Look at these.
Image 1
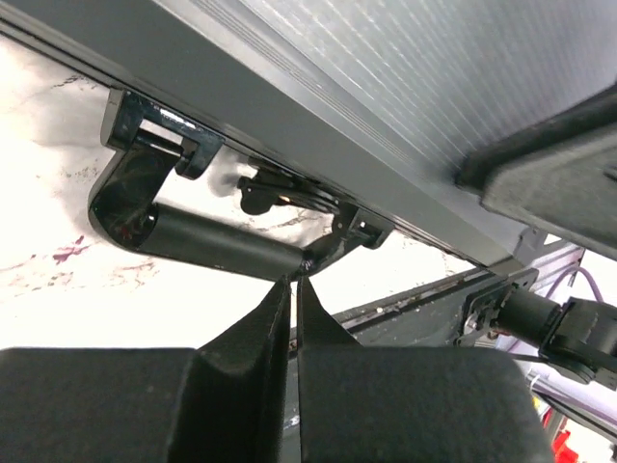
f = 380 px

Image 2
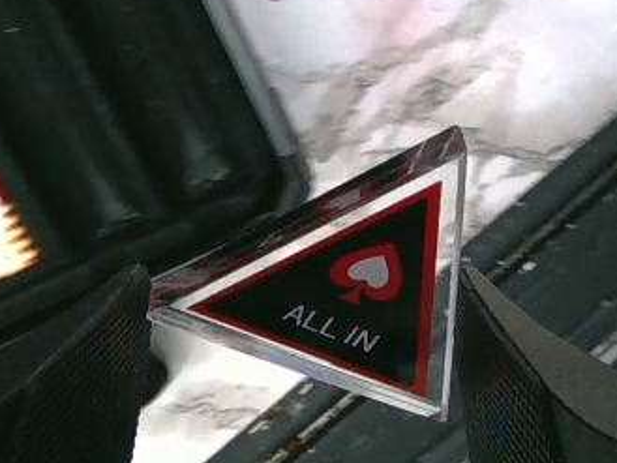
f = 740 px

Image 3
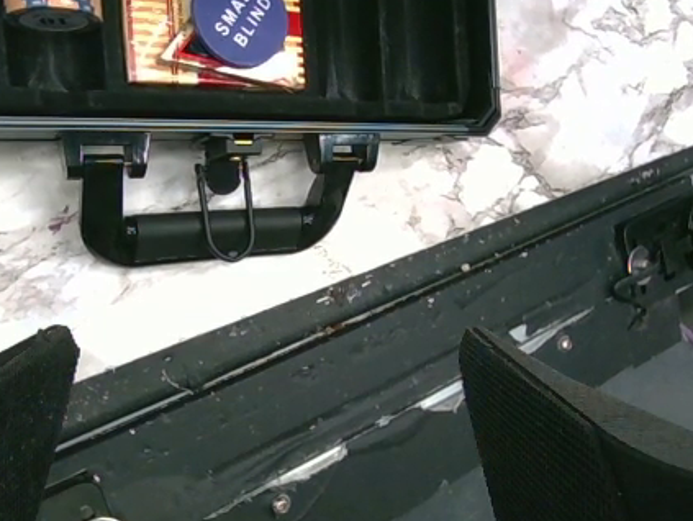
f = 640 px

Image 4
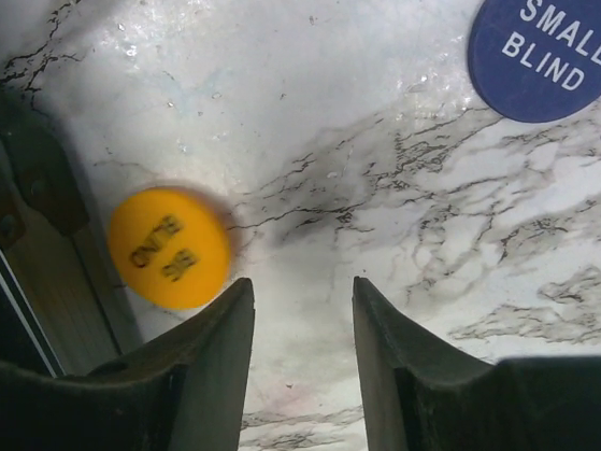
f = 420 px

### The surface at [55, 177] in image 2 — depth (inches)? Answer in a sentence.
The depth of the surface at [55, 177] in image 2 is 11.9 in.

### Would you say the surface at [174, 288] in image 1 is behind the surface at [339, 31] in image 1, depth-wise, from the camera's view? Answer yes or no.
yes

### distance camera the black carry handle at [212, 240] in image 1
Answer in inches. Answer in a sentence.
Measured from the camera, the black carry handle at [212, 240] in image 1 is 6.9 in away.

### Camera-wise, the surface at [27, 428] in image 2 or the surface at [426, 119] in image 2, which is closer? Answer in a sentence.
Of the surface at [27, 428] in image 2 and the surface at [426, 119] in image 2, the camera is closer to the surface at [27, 428] in image 2.

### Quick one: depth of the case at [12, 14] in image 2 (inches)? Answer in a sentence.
The image puts the case at [12, 14] in image 2 at a depth of 11.3 in.

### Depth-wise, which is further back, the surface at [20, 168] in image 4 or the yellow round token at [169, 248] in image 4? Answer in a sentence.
Between the surface at [20, 168] in image 4 and the yellow round token at [169, 248] in image 4, the greater distance from the camera belongs to the yellow round token at [169, 248] in image 4.

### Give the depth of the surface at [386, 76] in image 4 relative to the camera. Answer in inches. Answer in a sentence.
The image puts the surface at [386, 76] in image 4 at a depth of 5.2 in.

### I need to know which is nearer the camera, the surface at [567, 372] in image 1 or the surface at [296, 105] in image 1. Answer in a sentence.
Between the surface at [567, 372] in image 1 and the surface at [296, 105] in image 1, the one that comes first in depth is the surface at [296, 105] in image 1.

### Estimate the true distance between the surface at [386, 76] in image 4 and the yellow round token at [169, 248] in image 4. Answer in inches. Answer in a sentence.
A straight line from the surface at [386, 76] in image 4 to the yellow round token at [169, 248] in image 4 would be 3.8 in long.

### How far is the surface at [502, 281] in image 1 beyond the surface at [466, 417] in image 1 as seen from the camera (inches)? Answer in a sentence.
The front-to-back separation from the surface at [466, 417] in image 1 back to the surface at [502, 281] in image 1 is 18.1 in.

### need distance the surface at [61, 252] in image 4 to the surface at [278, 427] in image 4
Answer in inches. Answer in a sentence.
Measured in 3D, the distance from the surface at [61, 252] in image 4 to the surface at [278, 427] in image 4 is 5.9 in.

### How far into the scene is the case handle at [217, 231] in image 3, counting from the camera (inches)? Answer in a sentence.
The case handle at [217, 231] in image 3 is at a depth of 12.3 in.

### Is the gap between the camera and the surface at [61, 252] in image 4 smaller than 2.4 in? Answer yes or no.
no

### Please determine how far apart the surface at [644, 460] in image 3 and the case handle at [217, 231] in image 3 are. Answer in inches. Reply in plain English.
Straight-line distance, the surface at [644, 460] in image 3 to the case handle at [217, 231] in image 3: 10.2 in.

